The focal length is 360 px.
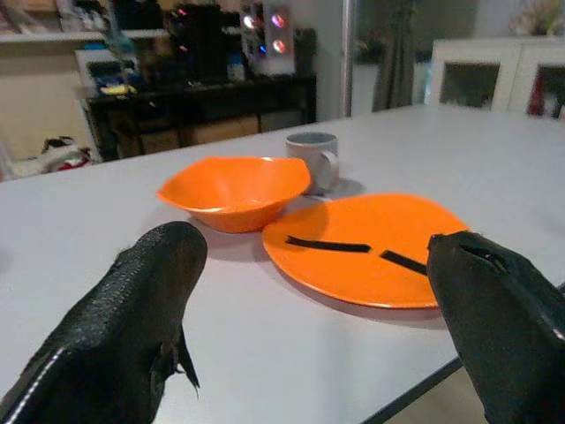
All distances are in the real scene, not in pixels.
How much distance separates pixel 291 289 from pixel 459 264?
0.254 metres

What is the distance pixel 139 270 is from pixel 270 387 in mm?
202

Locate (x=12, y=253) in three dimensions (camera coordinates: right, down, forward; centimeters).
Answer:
(-31.5, 4.7, 41.3)

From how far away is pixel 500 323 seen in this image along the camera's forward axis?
0.229 feet

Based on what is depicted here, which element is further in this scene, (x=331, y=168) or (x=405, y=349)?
(x=331, y=168)

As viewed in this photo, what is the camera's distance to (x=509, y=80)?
1.143m

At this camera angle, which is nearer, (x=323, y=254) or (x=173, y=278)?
(x=173, y=278)

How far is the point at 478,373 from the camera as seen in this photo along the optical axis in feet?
0.251

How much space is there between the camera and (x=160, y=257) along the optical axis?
76mm

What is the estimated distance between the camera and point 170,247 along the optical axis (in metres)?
0.081

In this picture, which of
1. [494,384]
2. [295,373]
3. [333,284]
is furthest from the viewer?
[333,284]

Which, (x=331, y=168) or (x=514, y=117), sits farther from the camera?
(x=514, y=117)

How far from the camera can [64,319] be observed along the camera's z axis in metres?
0.061

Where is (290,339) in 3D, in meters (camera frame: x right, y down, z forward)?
(0.003, 0.098, 0.276)

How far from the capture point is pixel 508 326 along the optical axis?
0.068 m

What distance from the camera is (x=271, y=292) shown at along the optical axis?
0.326m

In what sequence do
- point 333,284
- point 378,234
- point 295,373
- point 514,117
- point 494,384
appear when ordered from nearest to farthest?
point 494,384
point 295,373
point 333,284
point 378,234
point 514,117

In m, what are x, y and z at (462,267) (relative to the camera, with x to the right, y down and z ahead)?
(0.041, 0.013, 0.084)

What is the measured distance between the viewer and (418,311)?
0.968 feet

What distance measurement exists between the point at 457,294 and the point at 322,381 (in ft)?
0.609

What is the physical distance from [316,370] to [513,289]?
0.207m

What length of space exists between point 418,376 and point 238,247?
221mm

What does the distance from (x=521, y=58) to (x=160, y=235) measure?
4.357 ft
